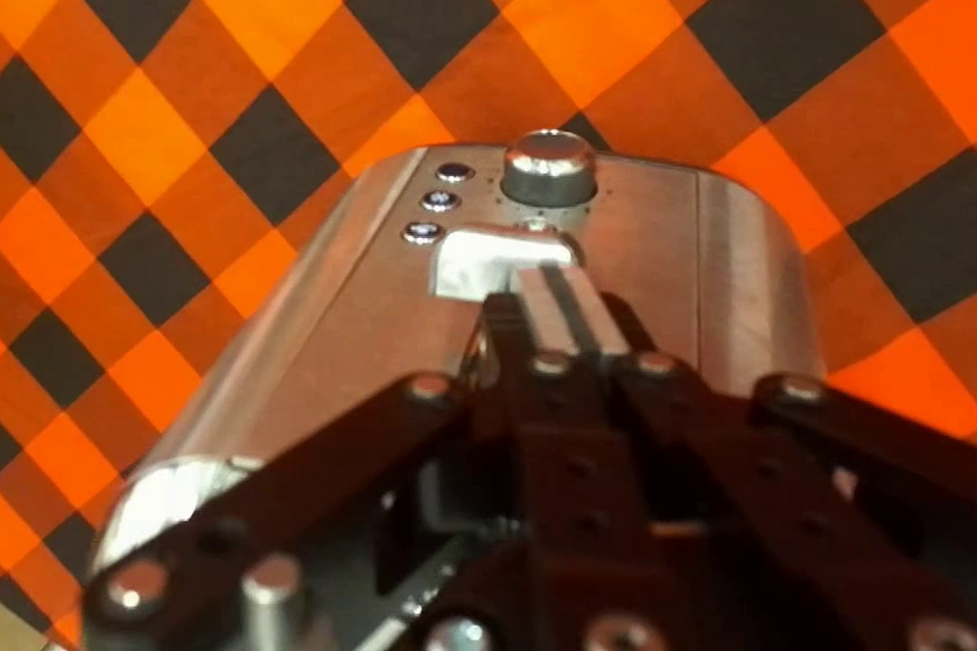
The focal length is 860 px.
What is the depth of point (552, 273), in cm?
16.5
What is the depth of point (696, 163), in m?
0.268
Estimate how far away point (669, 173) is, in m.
0.244
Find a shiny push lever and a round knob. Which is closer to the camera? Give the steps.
Shiny push lever: at (490, 261), depth ≈ 19.1 cm
Round knob: at (549, 169), depth ≈ 22.7 cm
Compare the depths: 19.1 < 22.7
Closer to the camera: shiny push lever
